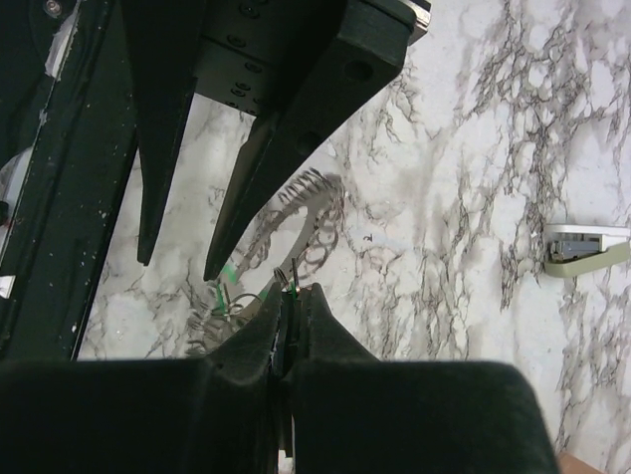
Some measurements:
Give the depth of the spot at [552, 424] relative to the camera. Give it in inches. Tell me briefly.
16.7 inches, roughly.

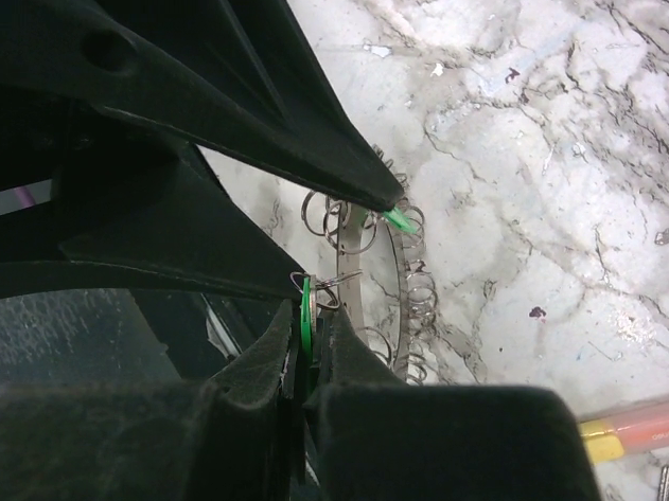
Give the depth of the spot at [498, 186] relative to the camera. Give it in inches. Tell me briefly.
10.5 inches, roughly.

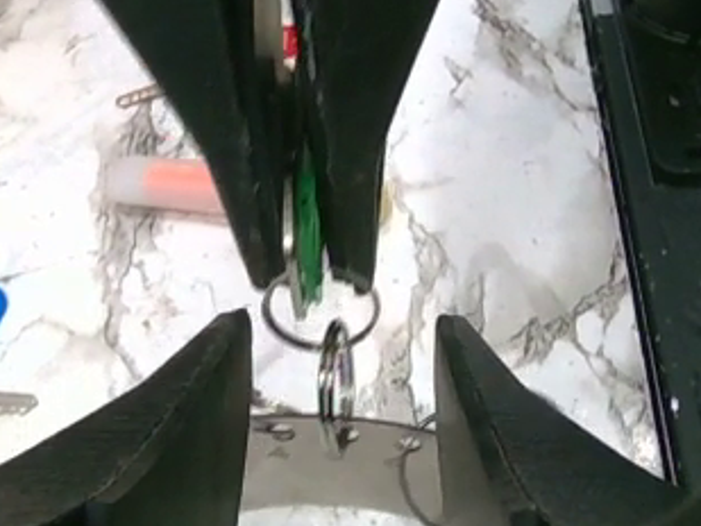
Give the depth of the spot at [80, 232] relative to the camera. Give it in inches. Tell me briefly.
14.8 inches, roughly.

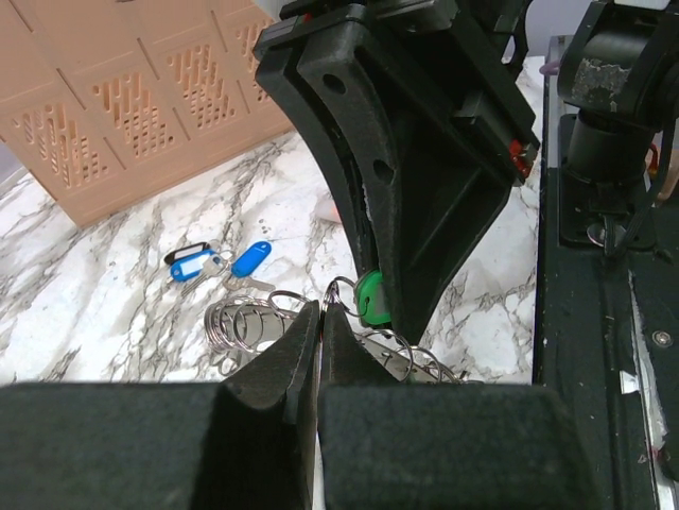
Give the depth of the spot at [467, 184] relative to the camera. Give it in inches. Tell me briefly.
6.3 inches, roughly.

